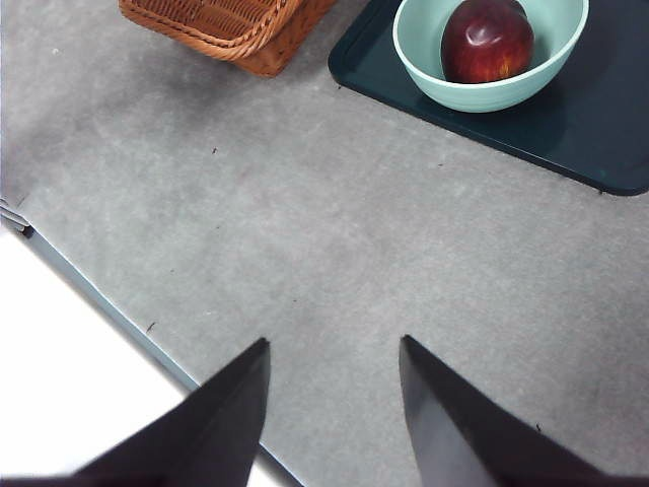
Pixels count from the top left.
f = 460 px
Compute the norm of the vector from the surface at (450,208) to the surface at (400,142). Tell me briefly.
Around 7.0 cm.

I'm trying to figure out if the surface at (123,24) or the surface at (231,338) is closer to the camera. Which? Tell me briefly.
The surface at (231,338) is the nearer one.

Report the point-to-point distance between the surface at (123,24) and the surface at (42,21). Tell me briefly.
Roughly 14.6 cm in a straight line.

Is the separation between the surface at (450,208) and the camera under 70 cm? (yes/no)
yes

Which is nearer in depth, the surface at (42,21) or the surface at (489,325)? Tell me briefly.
I'd say the surface at (489,325).

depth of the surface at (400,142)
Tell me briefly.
Approximately 35.1 cm.

